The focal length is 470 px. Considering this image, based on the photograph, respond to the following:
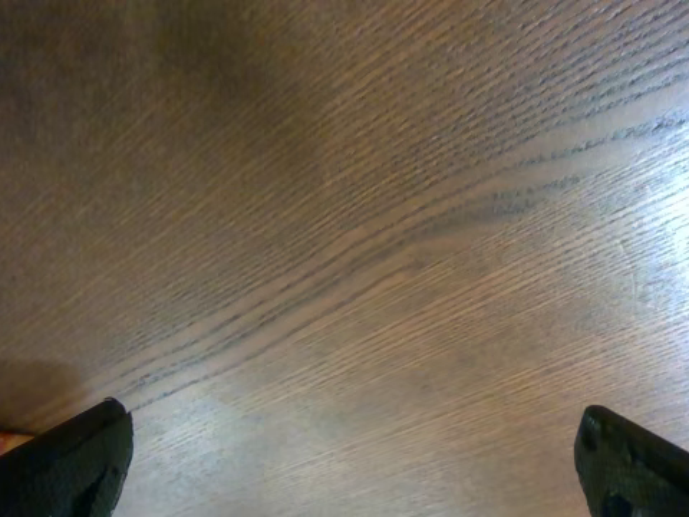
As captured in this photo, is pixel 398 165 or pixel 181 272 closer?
pixel 398 165

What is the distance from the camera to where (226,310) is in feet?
0.67

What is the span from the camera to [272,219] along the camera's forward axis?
0.18 metres

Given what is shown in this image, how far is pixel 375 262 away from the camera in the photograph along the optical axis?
184mm

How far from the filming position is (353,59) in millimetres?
149

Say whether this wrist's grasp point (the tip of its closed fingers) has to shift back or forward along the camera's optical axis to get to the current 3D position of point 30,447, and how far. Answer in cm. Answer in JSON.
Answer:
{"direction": "back", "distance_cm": 2.3}

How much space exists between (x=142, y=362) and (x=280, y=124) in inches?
5.47

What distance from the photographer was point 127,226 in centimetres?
19.1

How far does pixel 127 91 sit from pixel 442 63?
10.9cm

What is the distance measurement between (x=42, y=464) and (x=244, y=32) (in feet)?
0.43

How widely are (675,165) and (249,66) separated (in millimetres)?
146

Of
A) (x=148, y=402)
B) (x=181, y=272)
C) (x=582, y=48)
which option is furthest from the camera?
(x=148, y=402)

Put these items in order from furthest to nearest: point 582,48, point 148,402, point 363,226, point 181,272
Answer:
1. point 148,402
2. point 181,272
3. point 363,226
4. point 582,48

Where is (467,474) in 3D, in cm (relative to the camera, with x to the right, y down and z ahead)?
(6.3, 11.1, 23.7)

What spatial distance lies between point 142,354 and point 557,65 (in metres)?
0.21

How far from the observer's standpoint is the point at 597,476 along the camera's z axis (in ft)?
0.28

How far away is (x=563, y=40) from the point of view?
13.9cm

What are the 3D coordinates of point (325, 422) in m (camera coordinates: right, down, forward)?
(-0.009, 0.081, 0.231)

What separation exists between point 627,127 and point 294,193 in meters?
0.12

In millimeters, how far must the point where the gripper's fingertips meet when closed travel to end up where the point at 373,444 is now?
152

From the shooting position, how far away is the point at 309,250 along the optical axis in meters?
0.18

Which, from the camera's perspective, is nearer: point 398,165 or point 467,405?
point 398,165

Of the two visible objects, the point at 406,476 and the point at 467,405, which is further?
the point at 406,476

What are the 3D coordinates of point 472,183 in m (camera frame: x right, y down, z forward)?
(0.045, -0.027, 0.163)

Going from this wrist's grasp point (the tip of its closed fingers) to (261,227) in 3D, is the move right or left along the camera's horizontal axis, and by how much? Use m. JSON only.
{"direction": "left", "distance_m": 0.033}

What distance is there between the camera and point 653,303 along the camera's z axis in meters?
0.18

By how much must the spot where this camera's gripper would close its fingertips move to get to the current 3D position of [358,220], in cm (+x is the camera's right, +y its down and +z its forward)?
(0.4, -4.9, 8.1)
